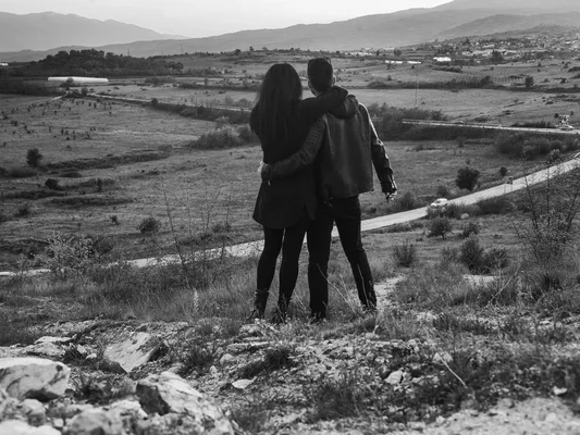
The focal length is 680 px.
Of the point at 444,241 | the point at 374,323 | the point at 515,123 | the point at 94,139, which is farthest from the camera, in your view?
the point at 94,139

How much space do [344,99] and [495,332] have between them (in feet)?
6.30

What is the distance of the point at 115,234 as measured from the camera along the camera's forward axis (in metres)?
31.5

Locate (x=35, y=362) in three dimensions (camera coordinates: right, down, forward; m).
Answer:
(-1.14, 0.65, 3.05)

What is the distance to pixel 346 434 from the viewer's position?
2937 mm

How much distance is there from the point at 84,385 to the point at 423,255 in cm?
1440

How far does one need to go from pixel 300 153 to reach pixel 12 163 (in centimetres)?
5151

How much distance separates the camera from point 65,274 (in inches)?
560

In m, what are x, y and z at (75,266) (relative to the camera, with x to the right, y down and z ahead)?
(-4.80, 1.11, 15.26)

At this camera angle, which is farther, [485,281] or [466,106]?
[466,106]

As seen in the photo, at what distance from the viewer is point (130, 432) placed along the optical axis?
2.55 m

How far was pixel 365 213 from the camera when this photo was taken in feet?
109

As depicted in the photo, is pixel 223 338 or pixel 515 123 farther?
pixel 515 123

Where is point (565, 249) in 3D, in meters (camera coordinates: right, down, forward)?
(3.16, 0.37, 7.75)

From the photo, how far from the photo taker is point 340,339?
13.8 feet

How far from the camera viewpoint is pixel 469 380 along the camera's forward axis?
319 cm

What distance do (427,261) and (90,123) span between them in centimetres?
6495

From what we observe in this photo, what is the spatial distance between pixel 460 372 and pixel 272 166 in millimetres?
2141

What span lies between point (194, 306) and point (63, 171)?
47.0 metres

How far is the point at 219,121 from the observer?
69.8m

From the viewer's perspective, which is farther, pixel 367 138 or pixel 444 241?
pixel 444 241

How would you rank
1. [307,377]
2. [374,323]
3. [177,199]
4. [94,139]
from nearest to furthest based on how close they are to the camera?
[307,377], [374,323], [177,199], [94,139]

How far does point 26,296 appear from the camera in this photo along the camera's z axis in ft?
31.7
